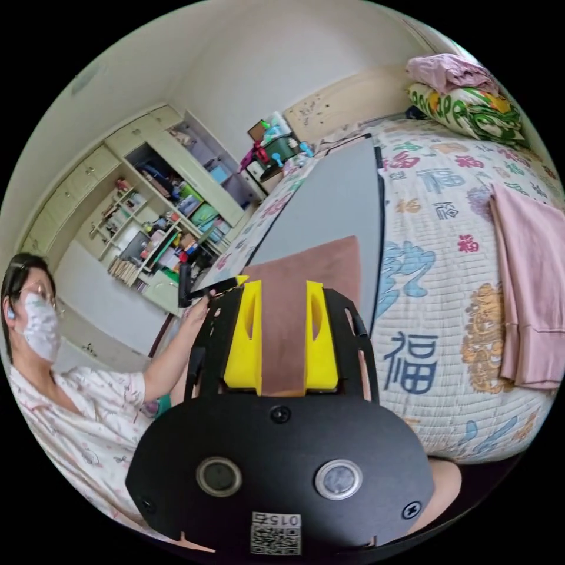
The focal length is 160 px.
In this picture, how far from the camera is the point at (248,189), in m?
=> Around 3.40 metres
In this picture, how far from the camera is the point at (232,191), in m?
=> Around 3.44 metres
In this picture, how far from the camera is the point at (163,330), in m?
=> Around 2.91 metres
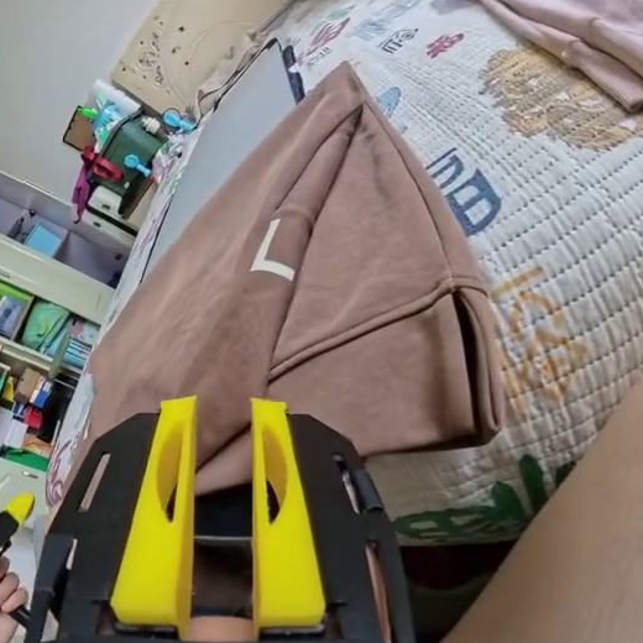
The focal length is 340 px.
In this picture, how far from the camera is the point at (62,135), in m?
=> Around 2.49 metres
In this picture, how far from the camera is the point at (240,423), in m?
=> Around 0.24 metres
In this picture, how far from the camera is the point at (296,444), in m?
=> Around 0.09 metres
